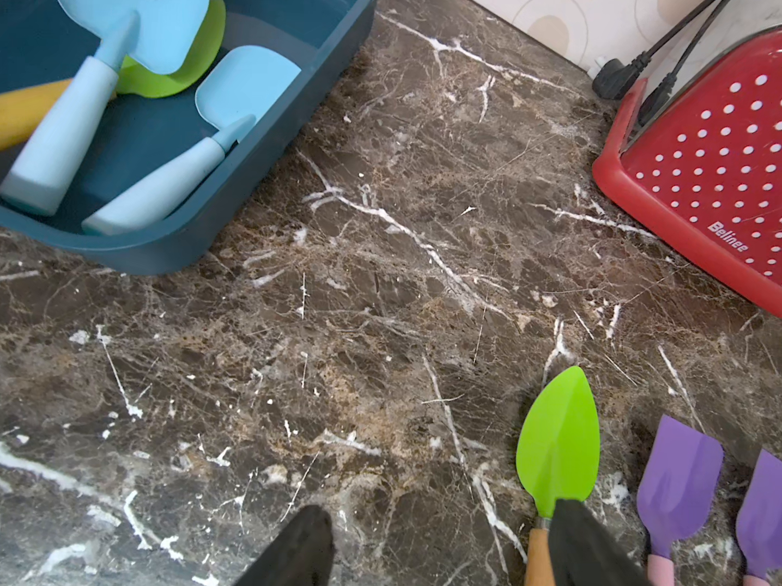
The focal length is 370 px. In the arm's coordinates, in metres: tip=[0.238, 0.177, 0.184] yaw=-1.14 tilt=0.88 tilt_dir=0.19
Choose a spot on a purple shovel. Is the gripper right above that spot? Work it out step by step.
Purple shovel: pixel (678, 484)
Going straight down, the gripper lands at: (372, 487)
Gap right in the image: about 0.245 m
Gap up in the image: about 0.001 m
Image right, in the arm's axes = (cos(yaw), sin(yaw)) = (cos(-1.14), sin(-1.14)) = (0.418, -0.909)
Image up, in the arm's axes = (-sin(yaw), cos(yaw)) = (0.909, 0.418)
Move = gap right * image right + gap up * image up = 0.245 * (0.418, -0.909) + 0.001 * (0.909, 0.418) = (0.103, -0.222) m
Target = tip + move = (0.238, 0.177) + (0.103, -0.222) = (0.341, -0.045) m
Length of the move = sqrt(0.103^2 + (-0.222)^2) = 0.245 m
Lined up (within 0.02 m)? 0.245 >= 0.02, so no
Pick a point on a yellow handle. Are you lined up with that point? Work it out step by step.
Yellow handle: pixel (13, 117)
Going straight down, the gripper lands at: (372, 487)
Gap right in the image: about -0.245 m
Gap up in the image: about 0.202 m
Image right, in the arm's axes = (cos(yaw), sin(yaw)) = (cos(-1.14), sin(-1.14)) = (0.418, -0.909)
Image up, in the arm's axes = (-sin(yaw), cos(yaw)) = (0.909, 0.418)
Move = gap right * image right + gap up * image up = -0.245 * (0.418, -0.909) + 0.202 * (0.909, 0.418) = (0.081, 0.307) m
Target = tip + move = (0.238, 0.177) + (0.081, 0.307) = (0.319, 0.484) m
Length of the move = sqrt(0.081^2 + 0.307^2) = 0.318 m
Lined up (within 0.02 m)? 0.318 >= 0.02, so no
